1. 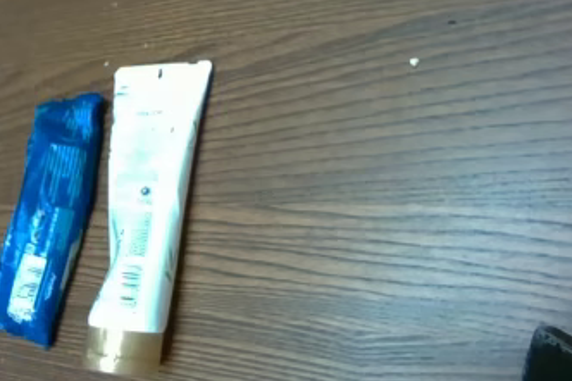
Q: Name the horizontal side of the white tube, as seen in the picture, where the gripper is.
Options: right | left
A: right
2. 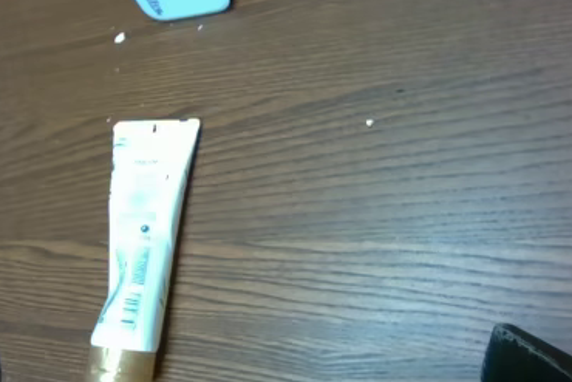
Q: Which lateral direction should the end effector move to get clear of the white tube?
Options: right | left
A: right
